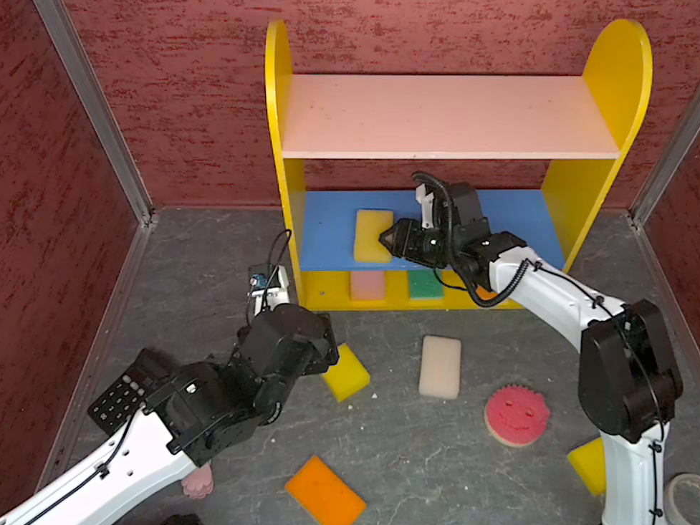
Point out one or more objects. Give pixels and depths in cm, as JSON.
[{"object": "round pink smiley sponge", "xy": [516, 416], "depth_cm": 88.3}, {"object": "beige white sponge", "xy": [440, 364], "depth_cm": 95.8}, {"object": "black calculator", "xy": [140, 373], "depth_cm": 93.9}, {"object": "beige masking tape roll", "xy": [693, 506], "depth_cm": 82.4}, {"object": "orange sponge", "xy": [314, 484], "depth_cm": 82.4}]
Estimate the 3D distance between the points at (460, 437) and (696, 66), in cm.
82.8
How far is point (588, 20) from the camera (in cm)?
91.8
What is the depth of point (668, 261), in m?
1.171
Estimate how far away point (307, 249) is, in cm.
97.8
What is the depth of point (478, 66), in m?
0.980
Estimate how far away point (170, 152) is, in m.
1.151
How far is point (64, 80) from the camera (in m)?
0.959
